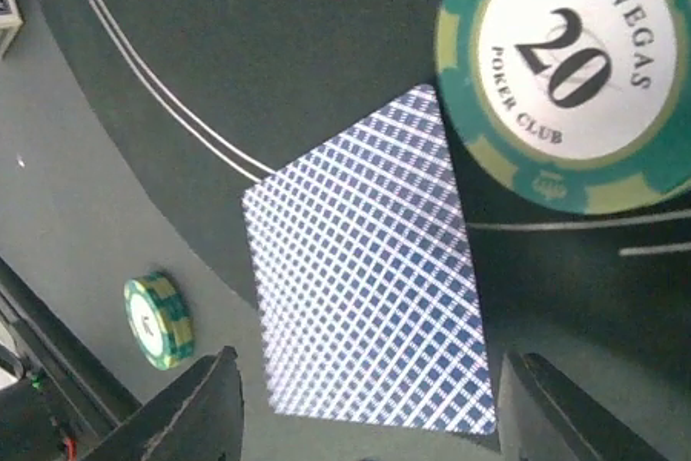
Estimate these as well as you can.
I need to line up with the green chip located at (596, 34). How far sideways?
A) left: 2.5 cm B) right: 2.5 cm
B)
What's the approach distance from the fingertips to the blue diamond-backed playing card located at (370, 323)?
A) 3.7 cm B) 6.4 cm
A)
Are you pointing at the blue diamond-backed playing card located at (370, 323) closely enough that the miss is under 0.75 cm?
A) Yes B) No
B)
